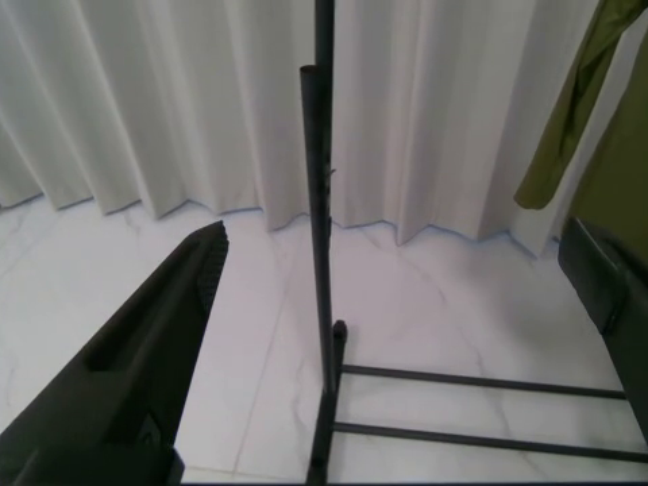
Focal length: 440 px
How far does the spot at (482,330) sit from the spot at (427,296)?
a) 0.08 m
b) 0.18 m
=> b
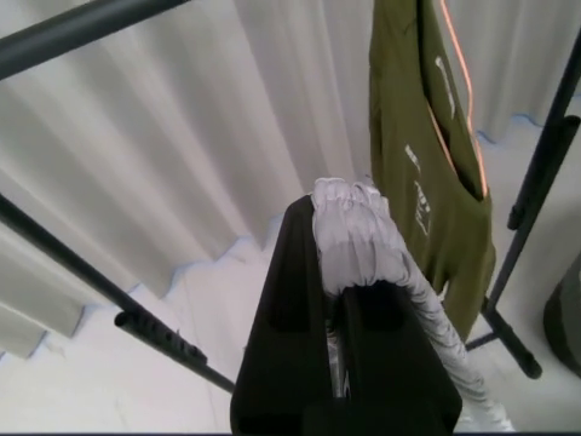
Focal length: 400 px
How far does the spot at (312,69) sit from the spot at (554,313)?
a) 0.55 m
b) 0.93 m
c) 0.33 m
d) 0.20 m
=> b
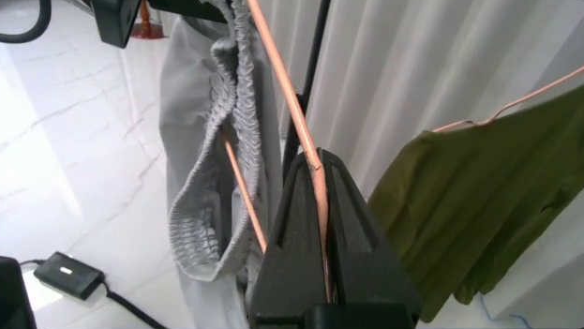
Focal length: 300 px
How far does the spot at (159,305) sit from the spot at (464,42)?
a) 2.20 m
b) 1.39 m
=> b
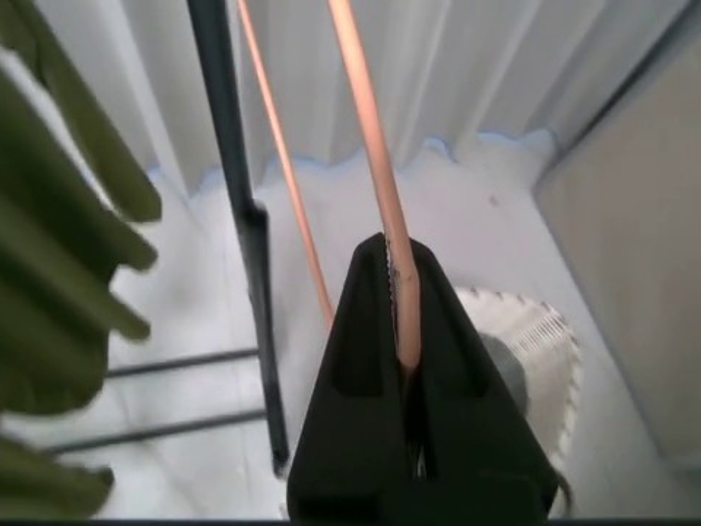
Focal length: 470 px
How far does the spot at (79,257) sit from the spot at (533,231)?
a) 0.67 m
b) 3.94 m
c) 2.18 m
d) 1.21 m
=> d
